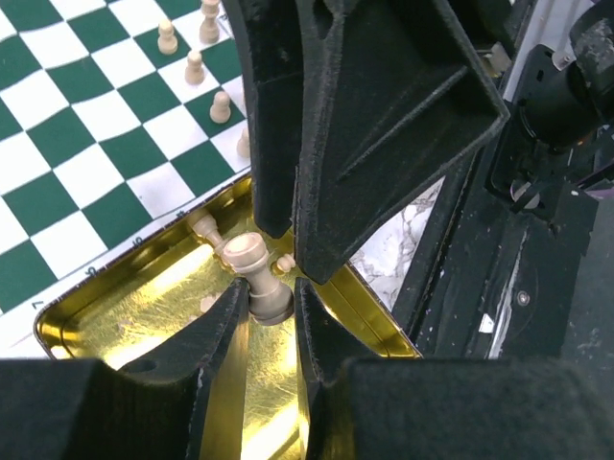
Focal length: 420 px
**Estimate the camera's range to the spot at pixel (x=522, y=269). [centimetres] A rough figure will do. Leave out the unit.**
37

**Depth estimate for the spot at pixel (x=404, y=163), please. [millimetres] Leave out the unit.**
138

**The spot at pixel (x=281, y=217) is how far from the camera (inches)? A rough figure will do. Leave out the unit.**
7

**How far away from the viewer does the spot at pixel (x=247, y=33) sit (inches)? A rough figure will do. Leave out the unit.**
6

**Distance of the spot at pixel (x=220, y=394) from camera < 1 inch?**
No.

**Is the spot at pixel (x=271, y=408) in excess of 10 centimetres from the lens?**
Yes.

